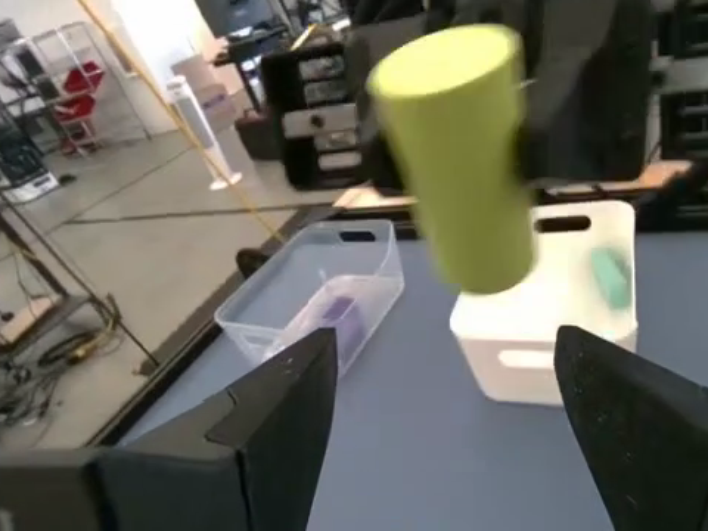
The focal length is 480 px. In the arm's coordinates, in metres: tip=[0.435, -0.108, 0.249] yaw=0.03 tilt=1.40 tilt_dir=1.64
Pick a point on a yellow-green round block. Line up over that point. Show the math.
Yellow-green round block: at (456, 155)
Spot straight below the gripper: below the picture
Error right in the picture: about 0.011 m
Error up in the picture: about 0.008 m
Picture right, in the arm's axes = (cos(yaw), sin(yaw)) = (cos(0.03), sin(0.03)) = (1.000, 0.030)
Picture up, in the arm's axes = (-sin(yaw), cos(yaw)) = (-0.030, 1.000)
Move = error right * picture right + error up * picture up = 0.011 * (1.000, 0.030) + 0.008 * (-0.030, 1.000) = (0.011, 0.008) m
Goal = tip + move = (0.435, -0.108) + (0.011, 0.008) = (0.446, -0.100) m
Distance to move = sqrt(0.011^2 + 0.008^2) = 0.014 m
Lined up before the move (within 0.02 m)? 0.014 < 0.02, so yes
